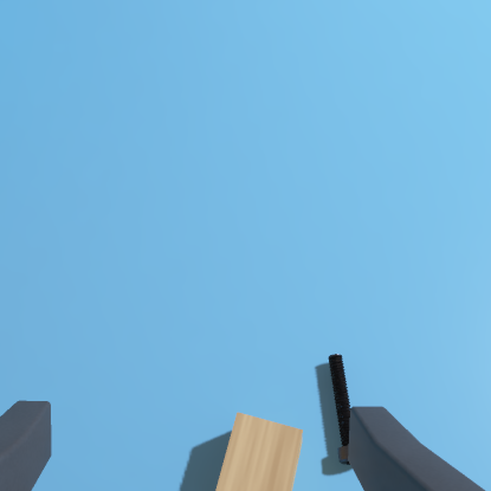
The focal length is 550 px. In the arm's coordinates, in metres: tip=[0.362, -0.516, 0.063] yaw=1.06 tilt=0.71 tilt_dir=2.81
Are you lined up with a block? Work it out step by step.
Block: at (257, 472)
Spot straight below the gripper: (225, 479)
Offset right in the picture ≈ 0.011 m
Offset up in the picture ≈ 0.001 m
Picture right, in the arm's axes = (cos(yaw), sin(yaw)) = (cos(1.06), sin(1.06)) = (0.489, 0.872)
Picture up, in the arm's axes = (-sin(yaw), cos(yaw)) = (-0.872, 0.489)
Move = offset right × picture right + offset up × picture up = 0.011 × (0.489, 0.872) + 0.001 × (-0.872, 0.489) = (0.005, 0.010) m
New position = tip + move = (0.362, -0.516) + (0.005, 0.010) = (0.367, -0.506) m
Length of the move = √(0.005² + 0.010²) = 0.011 m
Lined up (within 0.02 m)? 0.011 < 0.02, so yes
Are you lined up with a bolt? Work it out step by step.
Bolt: at (341, 404)
Spot straight below the gripper: (225, 479)
Offset right in the picture ≈ 0.044 m
Offset up in the picture ≈ 0.029 m
Picture right, in the arm's axes = (cos(yaw), sin(yaw)) = (cos(1.06), sin(1.06)) = (0.489, 0.872)
Picture up, in the arm's axes = (-sin(yaw), cos(yaw)) = (-0.872, 0.489)
Move = offset right × picture right + offset up × picture up = 0.044 × (0.489, 0.872) + 0.029 × (-0.872, 0.489) = (-0.004, 0.053) m
New position = tip + move = (0.362, -0.516) + (-0.004, 0.053) = (0.358, -0.463) m
Length of the move = √((-0.004)² + 0.053²) = 0.053 m
Lined up (within 0.02 m)? 0.053 ≥ 0.02, so no
